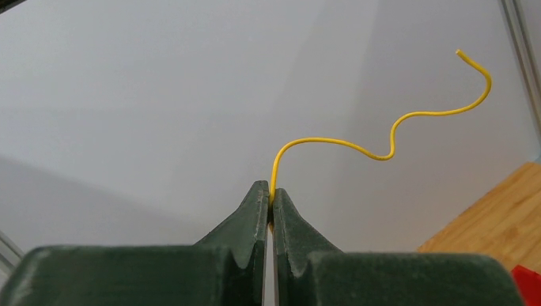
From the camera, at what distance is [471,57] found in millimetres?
823

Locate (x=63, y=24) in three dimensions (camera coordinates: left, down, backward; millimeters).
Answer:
(347, -216, -566)

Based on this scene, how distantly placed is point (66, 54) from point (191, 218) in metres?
0.381

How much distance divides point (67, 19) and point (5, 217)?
1.198 ft

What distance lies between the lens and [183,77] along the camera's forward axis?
64.4 cm

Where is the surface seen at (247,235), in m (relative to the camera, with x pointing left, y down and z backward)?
(0.006, 0.021, -0.089)

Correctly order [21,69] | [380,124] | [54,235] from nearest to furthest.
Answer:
[21,69]
[54,235]
[380,124]

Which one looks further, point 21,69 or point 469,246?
point 469,246

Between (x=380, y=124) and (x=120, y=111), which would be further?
(x=380, y=124)

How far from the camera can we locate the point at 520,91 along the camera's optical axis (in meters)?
0.896

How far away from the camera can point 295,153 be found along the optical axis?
0.750 meters

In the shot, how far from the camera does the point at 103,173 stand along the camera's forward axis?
25.24 inches

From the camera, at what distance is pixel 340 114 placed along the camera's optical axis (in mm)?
757

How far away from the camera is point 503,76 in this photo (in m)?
0.868

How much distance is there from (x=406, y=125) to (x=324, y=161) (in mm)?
227

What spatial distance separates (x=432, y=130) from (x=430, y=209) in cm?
21.5

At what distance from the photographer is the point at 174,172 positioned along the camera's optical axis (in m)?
0.682

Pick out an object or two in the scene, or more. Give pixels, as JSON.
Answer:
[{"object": "yellow cable", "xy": [391, 134]}]
